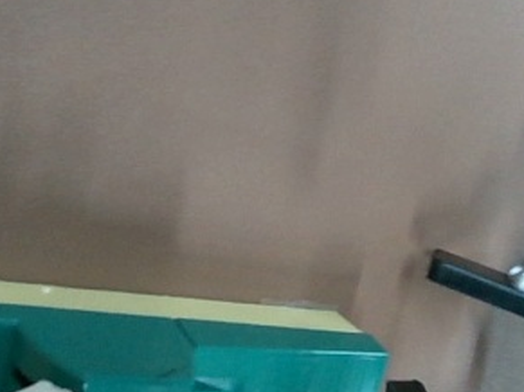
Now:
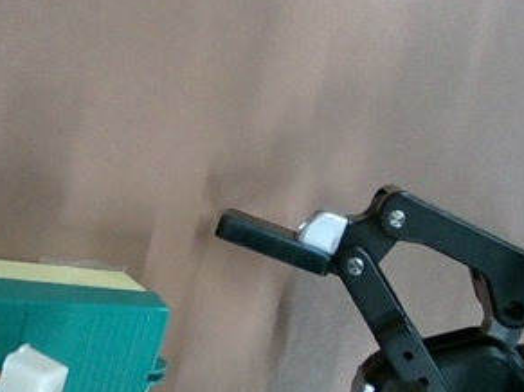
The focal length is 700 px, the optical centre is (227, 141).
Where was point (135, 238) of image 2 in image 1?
[345, 278]
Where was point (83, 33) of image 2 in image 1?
[303, 85]
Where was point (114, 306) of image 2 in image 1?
[340, 352]
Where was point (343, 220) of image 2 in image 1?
out of view
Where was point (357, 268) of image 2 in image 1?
out of view
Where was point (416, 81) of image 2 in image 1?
out of view
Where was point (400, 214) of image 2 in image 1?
out of view
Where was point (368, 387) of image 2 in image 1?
out of view
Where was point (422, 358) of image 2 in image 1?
out of view
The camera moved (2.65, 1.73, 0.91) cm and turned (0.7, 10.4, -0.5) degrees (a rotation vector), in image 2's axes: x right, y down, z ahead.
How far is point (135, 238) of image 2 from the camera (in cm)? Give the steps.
In image 1: (345, 278)
Lens distortion: small
With the camera's turn undone = (345, 278) rotated by (-0.7, -10.4, 0.5) degrees = (216, 285)
Parallax in x = 216 - 135 = 81 px
Pixels from centre = 216 - 227 = -11 px
Depth = (focal length * move right - pixels from centre * move ahead) / parallax = (700 * 2.65 - (-11) * 0.91) / 81 = (1855 - (-10.01)) / 81 = 1865.01 / 81 = 23.0 cm
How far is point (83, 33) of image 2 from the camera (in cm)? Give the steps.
In image 1: (303, 85)
Lens distortion: small
With the camera's turn undone = (303, 85) rotated by (-0.7, -10.4, 0.5) degrees = (176, 94)
Parallax in x = 176 - 83 = 93 px
Pixels from centre = 176 - 227 = -51 px
Depth = (focal length * move right - pixels from centre * move ahead) / parallax = (700 * 2.65 - (-51) * 0.91) / 93 = (1855 - (-46.41)) / 93 = 1901.41 / 93 = 20.4 cm
